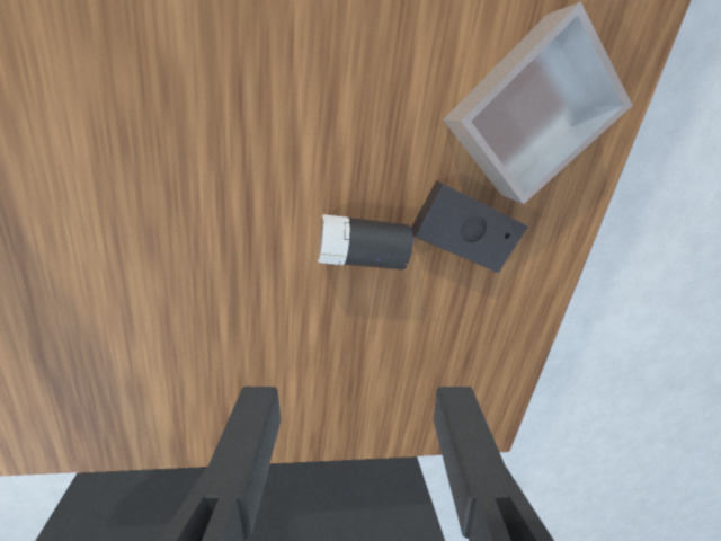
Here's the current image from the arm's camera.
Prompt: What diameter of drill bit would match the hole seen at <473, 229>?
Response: 2.1 cm

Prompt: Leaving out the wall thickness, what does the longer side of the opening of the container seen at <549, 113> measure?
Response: 7.8 cm

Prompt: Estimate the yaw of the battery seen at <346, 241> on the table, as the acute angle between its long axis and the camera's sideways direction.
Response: 9 deg

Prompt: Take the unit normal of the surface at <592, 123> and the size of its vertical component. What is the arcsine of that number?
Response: 0 deg

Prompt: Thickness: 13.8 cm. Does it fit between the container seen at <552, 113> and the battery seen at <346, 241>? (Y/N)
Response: N

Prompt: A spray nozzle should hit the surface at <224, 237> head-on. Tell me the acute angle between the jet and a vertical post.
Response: 0 deg

